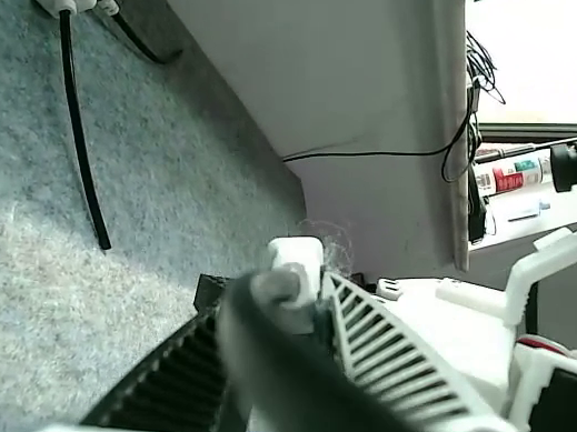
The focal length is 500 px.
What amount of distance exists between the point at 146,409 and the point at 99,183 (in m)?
0.21

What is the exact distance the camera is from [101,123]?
0.967 feet

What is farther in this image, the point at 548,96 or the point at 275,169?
the point at 548,96

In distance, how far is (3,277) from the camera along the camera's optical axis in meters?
0.20

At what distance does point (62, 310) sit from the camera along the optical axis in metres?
0.23

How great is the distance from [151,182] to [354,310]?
0.805ft

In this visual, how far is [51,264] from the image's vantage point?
0.743 ft

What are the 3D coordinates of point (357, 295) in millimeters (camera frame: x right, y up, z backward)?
(16, -19, -116)

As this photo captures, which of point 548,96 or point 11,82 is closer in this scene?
point 11,82

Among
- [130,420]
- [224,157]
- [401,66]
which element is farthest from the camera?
[401,66]

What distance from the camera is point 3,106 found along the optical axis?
0.23m

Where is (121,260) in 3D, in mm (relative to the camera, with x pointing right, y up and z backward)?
(-90, -24, -275)

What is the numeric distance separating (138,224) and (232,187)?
176 millimetres

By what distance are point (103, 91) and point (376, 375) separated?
270 millimetres

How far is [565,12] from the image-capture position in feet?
2.96

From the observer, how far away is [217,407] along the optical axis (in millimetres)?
90

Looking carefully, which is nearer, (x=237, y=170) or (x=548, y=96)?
(x=237, y=170)

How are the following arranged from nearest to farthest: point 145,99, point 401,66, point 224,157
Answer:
point 145,99
point 224,157
point 401,66

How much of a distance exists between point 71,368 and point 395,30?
1.374ft

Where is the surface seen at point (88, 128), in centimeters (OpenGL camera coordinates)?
(-10.9, 4.8, -28.1)

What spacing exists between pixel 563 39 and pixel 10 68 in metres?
1.01

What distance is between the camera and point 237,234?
446 mm

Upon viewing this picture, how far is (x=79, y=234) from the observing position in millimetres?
249
